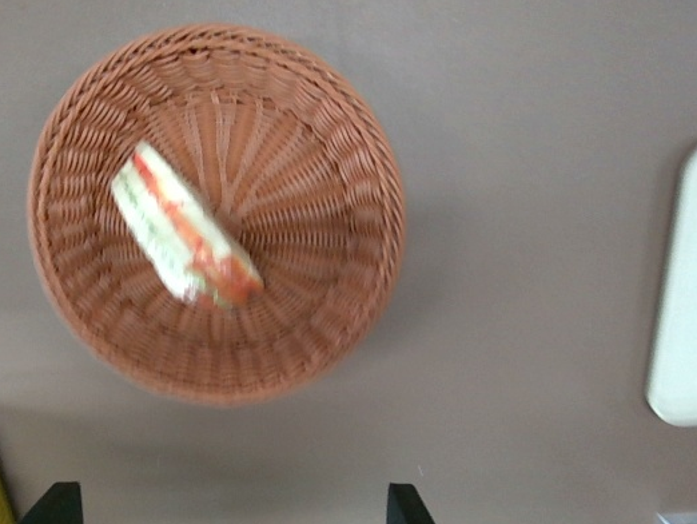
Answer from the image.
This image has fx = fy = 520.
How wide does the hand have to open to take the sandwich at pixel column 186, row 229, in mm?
Best guess: 53 millimetres.

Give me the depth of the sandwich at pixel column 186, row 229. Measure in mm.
351 millimetres from the camera.

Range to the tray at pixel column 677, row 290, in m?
That's 0.459 metres.

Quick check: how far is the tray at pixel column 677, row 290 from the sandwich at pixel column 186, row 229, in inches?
It's about 17.1 inches.

